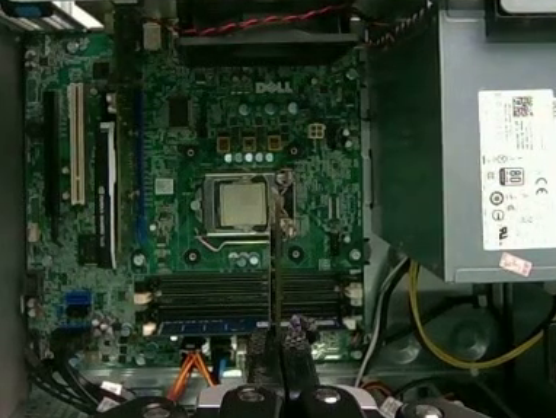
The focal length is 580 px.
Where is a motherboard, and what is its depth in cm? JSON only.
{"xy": [182, 179], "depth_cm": 42.1}
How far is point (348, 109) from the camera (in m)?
0.426
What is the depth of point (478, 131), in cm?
28.2
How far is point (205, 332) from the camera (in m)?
0.405
